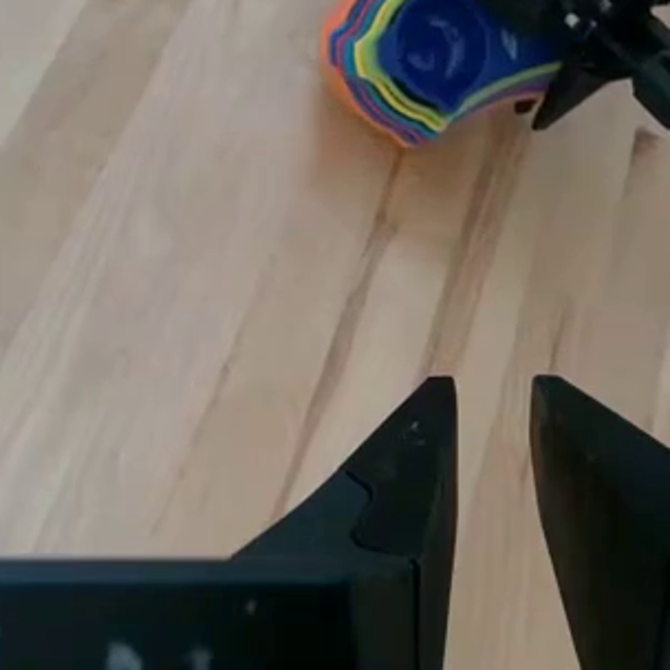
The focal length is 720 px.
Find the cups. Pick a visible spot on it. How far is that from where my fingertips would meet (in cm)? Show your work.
Where the fingertips would meet: pixel (497, 411), depth ≈ 11.0 cm
Cups: pixel (424, 47), depth ≈ 35.4 cm
Ahead = object depth − fingertip depth = 35.4 − 11.0 = 24.4 cm
Right of the fingertips ≈ -1.3 cm
Down from the fingertips ≈ -13.8 cm
Straight-line distance = √(ahead² + right² + down²) = √(24.4² + (-1.3)² + (-13.8)²) = 28.1 cm
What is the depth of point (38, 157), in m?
0.35
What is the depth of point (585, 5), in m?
0.33
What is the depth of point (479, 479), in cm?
36.9
